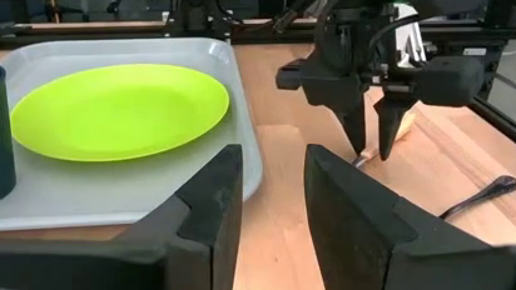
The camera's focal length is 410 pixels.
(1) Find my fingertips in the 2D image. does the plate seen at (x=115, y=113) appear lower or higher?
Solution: higher
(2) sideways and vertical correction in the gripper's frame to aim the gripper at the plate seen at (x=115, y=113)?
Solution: left by 15.4 cm, then down by 13.3 cm
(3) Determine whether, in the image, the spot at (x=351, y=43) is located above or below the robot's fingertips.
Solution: above
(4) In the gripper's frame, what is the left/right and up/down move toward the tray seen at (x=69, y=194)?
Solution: left by 15.6 cm, then down by 14.9 cm
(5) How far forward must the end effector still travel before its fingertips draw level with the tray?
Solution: 20.5 cm
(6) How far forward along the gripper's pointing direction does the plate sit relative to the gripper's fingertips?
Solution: 35.1 cm
